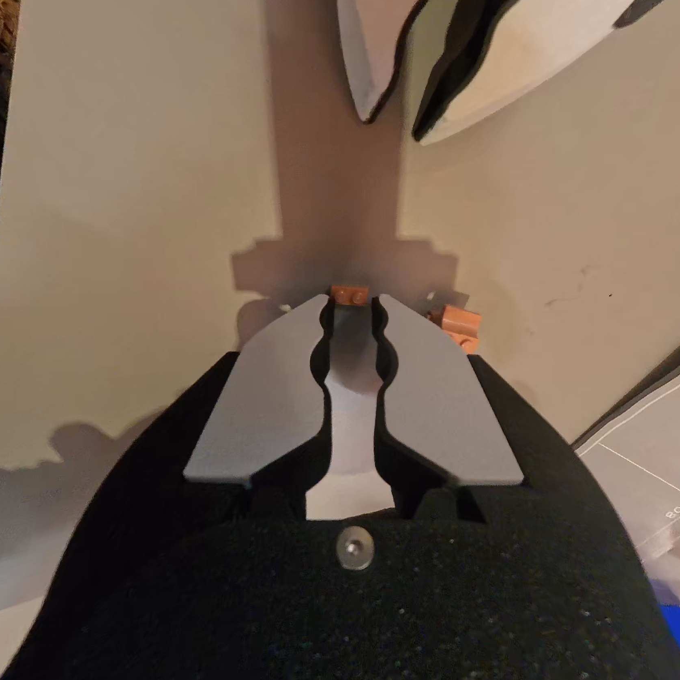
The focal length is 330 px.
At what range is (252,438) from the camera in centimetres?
7.2

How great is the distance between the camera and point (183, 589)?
0.05 meters

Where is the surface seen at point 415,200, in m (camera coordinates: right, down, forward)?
(0.031, -0.057, 0.128)

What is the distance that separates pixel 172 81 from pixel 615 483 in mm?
297

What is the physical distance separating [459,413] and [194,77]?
13.9 cm

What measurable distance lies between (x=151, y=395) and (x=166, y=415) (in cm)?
11.0

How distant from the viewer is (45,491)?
20.2cm

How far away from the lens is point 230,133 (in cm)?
11.9

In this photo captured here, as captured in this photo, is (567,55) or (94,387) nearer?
(567,55)

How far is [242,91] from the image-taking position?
113 millimetres

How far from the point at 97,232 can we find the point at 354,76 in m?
0.12

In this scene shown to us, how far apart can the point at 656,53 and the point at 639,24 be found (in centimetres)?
1.2

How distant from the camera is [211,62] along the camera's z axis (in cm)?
11.0

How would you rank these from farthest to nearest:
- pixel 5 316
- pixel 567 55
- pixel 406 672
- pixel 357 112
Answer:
pixel 5 316 > pixel 357 112 > pixel 567 55 > pixel 406 672

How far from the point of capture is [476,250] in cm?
13.7

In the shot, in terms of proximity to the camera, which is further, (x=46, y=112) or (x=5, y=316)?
(x=5, y=316)

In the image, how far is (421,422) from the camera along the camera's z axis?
0.246ft

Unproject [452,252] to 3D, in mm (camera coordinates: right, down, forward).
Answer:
(49, -39, 137)

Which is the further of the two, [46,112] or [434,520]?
[46,112]

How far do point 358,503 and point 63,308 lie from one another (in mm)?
185

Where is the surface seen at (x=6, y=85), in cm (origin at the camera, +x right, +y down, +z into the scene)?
(-14.5, -11.1, 14.3)

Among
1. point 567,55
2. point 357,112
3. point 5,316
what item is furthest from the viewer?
point 5,316

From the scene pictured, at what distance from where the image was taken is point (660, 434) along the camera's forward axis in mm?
174
